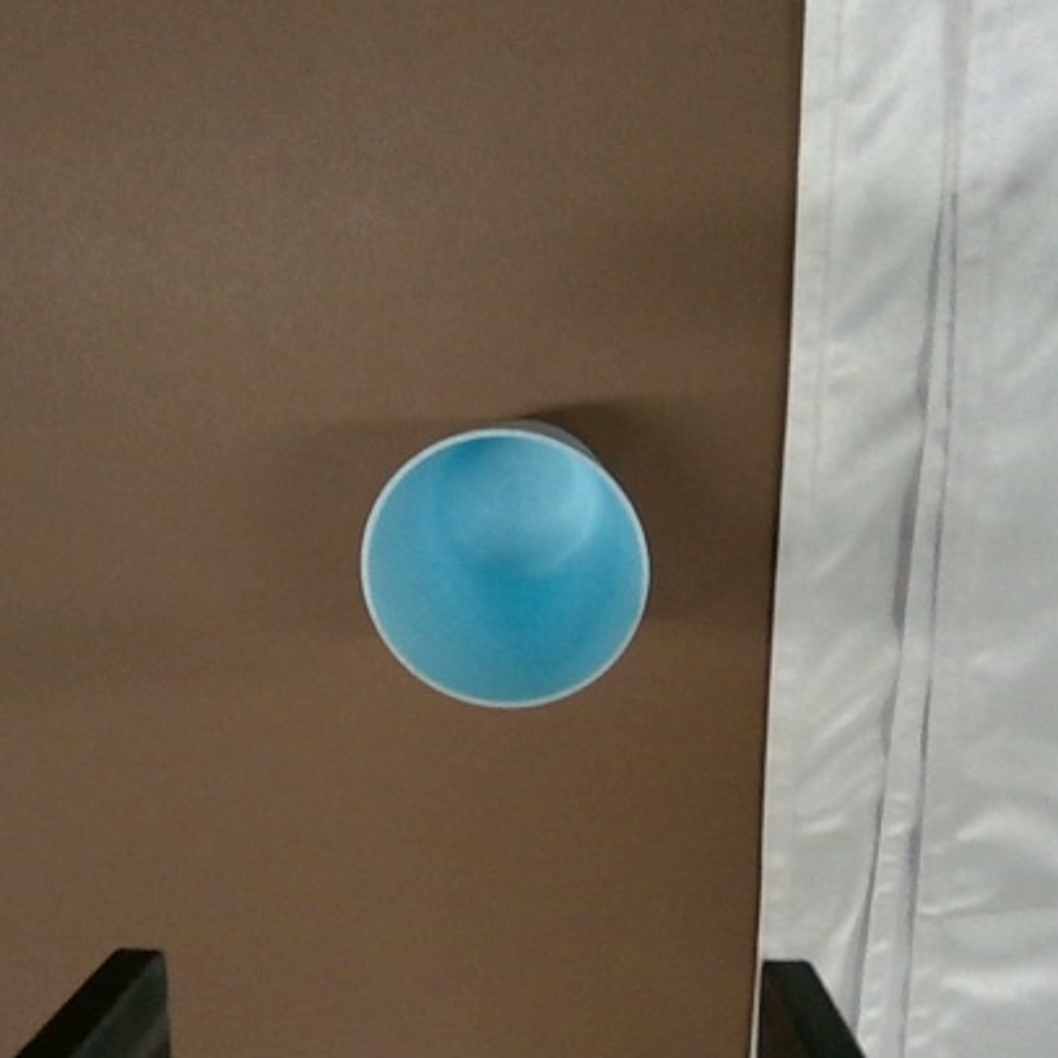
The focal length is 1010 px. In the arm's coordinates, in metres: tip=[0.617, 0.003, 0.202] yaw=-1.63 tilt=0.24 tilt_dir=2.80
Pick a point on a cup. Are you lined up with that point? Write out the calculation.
Cup: pixel (503, 565)
Going straight down, the gripper lands at: (519, 710)
Gap right in the picture ≈ -0.010 m
Gap up in the picture ≈ 0.020 m
Picture right, in the arm's axes = (cos(yaw), sin(yaw)) = (cos(-1.63), sin(-1.63)) = (-0.059, -0.998)
Picture up, in the arm's axes = (-sin(yaw), cos(yaw)) = (0.998, -0.059)
Move = gap right × picture right + gap up × picture up = -0.010 × (-0.059, -0.998) + 0.020 × (0.998, -0.059) = (0.021, 0.009) m
Target = tip + move = (0.617, 0.003) + (0.021, 0.009) = (0.638, 0.012) m
Length of the move = √(0.021² + 0.009²) = 0.023 m
Lined up (within 0.02 m)? 0.023 ≥ 0.02, so no
